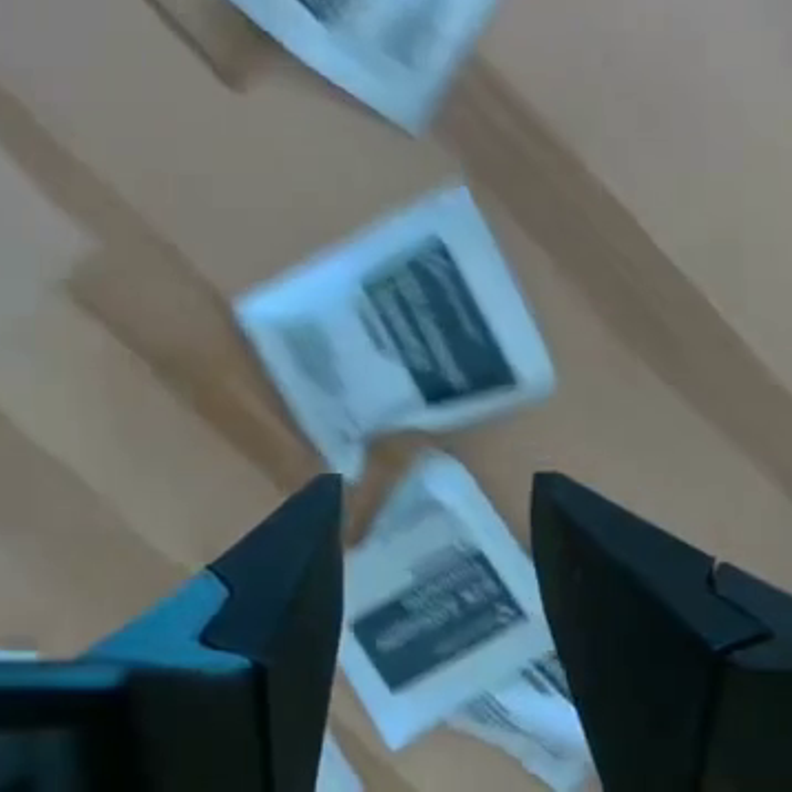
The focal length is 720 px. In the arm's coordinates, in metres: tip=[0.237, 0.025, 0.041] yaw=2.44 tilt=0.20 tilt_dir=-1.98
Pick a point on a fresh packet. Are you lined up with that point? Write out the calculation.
Fresh packet: pixel (392, 330)
Spot straight below the gripper: (445, 431)
Gap right in the picture ≈ -0.012 m
Gap up in the picture ≈ 0.023 m
Picture right, in the arm's axes = (cos(yaw), sin(yaw)) = (cos(2.44), sin(2.44)) = (-0.764, 0.645)
Picture up, in the arm's axes = (-sin(yaw), cos(yaw)) = (-0.645, -0.764)
Move = gap right × picture right + gap up × picture up = -0.012 × (-0.764, 0.645) + 0.023 × (-0.645, -0.764) = (-0.006, -0.025) m
Target = tip + move = (0.237, 0.025) + (-0.006, -0.025) = (0.231, 0.000) m
Distance to move = √((-0.006)² + (-0.025)²) = 0.026 m
Lined up (within 0.02 m)? 0.026 ≥ 0.02, so no
